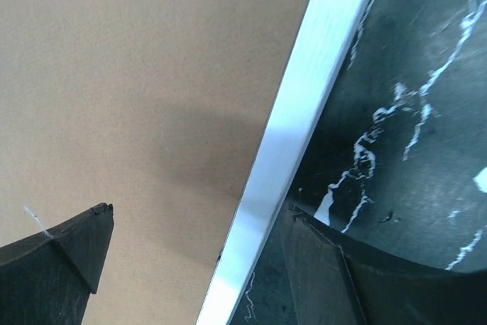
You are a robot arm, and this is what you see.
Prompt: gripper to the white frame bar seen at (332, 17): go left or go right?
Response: right

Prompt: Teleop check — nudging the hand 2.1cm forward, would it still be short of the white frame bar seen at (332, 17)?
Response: Yes.

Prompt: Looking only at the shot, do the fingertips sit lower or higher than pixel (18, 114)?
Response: Lower.

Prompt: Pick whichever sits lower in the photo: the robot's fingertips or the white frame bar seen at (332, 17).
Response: The robot's fingertips.

